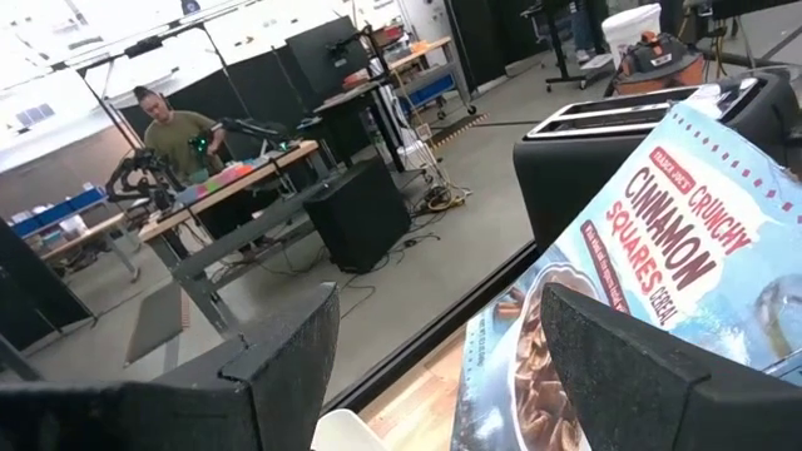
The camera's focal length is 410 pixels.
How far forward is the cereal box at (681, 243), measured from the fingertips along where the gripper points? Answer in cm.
11.4 cm
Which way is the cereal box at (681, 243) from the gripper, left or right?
Right
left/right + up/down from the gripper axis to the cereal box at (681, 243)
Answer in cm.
Right 14.5 cm, then down 3.0 cm
